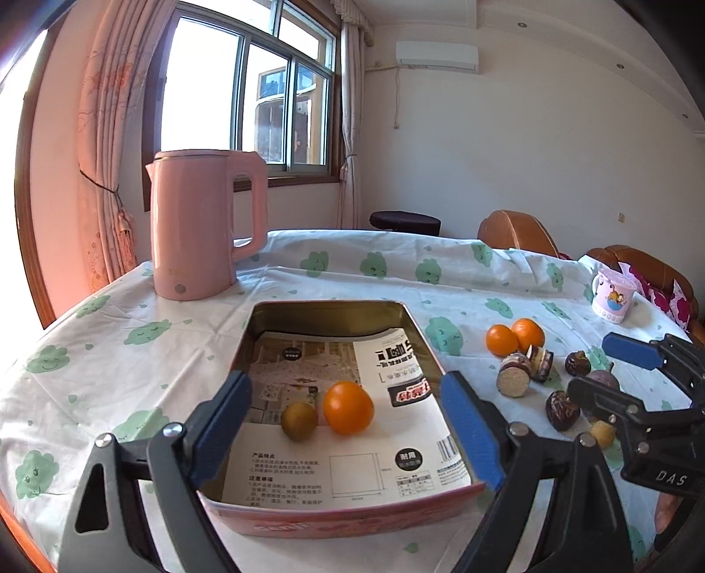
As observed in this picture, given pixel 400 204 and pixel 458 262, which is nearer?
pixel 458 262

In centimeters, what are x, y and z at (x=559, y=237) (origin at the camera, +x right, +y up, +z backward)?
(207.8, 61.8, -194.2)

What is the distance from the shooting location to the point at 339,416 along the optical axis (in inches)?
6.41

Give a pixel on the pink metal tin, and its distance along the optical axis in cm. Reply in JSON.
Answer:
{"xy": [344, 520], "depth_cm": 9.0}

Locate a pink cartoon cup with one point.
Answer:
(614, 295)

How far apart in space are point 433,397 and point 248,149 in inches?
64.78

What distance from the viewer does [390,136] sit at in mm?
2202

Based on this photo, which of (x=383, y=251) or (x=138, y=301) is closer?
(x=138, y=301)

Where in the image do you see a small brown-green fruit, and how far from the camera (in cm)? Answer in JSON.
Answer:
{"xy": [300, 421], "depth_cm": 16.2}

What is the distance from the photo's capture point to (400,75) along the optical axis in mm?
1881

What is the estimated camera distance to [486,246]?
45.8 centimetres

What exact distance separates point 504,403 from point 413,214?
227.7 centimetres

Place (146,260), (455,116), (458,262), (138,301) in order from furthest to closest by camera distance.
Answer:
(455,116) → (146,260) → (458,262) → (138,301)

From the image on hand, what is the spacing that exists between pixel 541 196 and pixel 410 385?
2.651m

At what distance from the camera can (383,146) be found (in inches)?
89.34

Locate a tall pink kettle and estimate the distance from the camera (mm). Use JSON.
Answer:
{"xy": [203, 225], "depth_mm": 324}

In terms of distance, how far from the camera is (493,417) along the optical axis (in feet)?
0.246

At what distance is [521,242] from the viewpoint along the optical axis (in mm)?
1161

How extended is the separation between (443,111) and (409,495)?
2.736 m

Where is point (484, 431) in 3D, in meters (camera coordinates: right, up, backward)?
(0.045, -0.042, -0.071)

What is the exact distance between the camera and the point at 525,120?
5.342 ft
